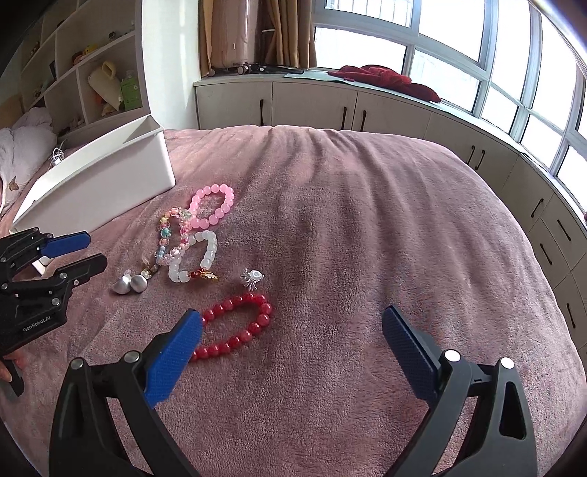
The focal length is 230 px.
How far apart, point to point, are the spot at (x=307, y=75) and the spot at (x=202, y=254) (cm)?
101.0
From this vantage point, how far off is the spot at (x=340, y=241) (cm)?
21.7
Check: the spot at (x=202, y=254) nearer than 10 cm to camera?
no
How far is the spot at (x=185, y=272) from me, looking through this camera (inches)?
7.5
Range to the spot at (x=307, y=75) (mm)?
826
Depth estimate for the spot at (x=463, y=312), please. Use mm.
152
